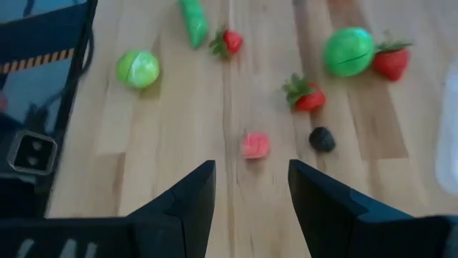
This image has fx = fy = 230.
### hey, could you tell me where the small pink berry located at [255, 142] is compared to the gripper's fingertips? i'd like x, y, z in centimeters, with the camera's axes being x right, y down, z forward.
(1.3, -0.6, 13.1)

